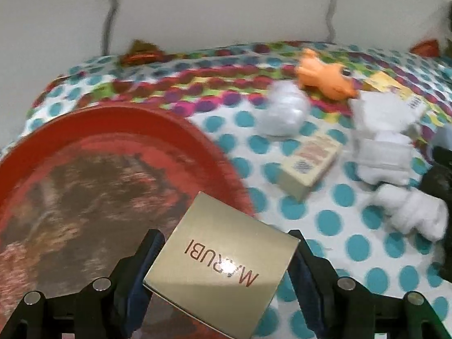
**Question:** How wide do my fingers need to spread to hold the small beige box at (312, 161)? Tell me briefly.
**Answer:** Probably around 3.0 cm.

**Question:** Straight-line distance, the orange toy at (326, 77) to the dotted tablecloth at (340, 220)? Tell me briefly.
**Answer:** About 16.5 cm.

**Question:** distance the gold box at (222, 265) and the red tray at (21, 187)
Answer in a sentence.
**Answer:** They're about 29.7 cm apart.

